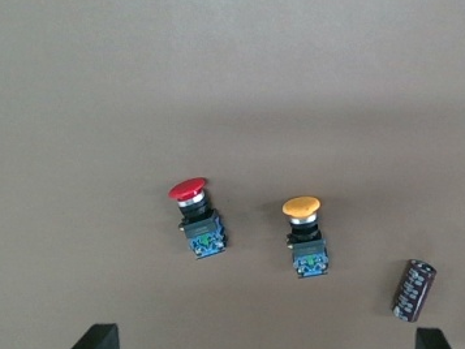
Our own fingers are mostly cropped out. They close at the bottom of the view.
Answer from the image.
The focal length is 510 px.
How far in front of the tool tip does the red button at (x=188, y=188) sit along the gripper's pointing direction, ignoring sideways offset? Answer: approximately 35.1cm
Looking at the image, does the red button at (x=188, y=188) sit to the right of the end effector? True or false? Answer: false
